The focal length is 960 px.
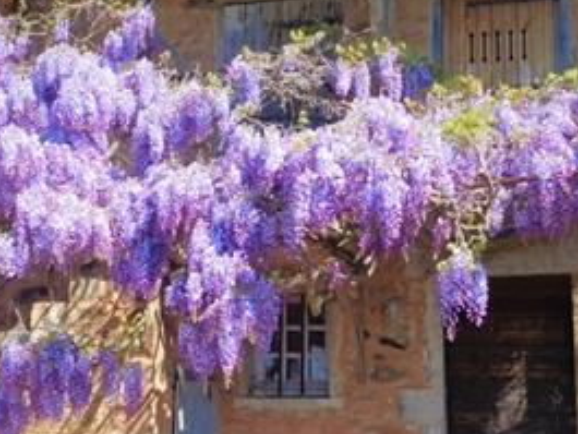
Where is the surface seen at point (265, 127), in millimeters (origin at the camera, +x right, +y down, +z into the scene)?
(-123, -444, 4841)

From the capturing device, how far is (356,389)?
562 cm

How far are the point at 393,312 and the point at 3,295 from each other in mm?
2397

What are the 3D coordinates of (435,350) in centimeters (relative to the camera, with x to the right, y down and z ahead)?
(84, 77, 558)

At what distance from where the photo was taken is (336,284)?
5.02 m

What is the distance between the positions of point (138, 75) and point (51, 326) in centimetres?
141

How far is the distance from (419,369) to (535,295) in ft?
2.86

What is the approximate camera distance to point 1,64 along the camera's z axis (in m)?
5.36

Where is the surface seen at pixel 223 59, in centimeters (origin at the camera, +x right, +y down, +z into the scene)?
(-42, -101, 624)

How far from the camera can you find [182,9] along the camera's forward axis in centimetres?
635

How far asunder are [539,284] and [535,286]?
0.12 ft

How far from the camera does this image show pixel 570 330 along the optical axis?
5.75m

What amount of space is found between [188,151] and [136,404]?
52.1 inches

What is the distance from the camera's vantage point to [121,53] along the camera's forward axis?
5.42 m

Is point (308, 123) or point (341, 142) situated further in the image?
point (308, 123)

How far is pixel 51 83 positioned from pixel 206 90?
32.5 inches

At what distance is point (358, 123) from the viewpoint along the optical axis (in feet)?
15.3

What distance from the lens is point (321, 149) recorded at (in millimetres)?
4484

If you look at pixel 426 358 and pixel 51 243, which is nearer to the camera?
pixel 51 243

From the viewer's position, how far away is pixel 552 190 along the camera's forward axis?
450 centimetres

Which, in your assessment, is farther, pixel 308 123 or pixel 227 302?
pixel 308 123
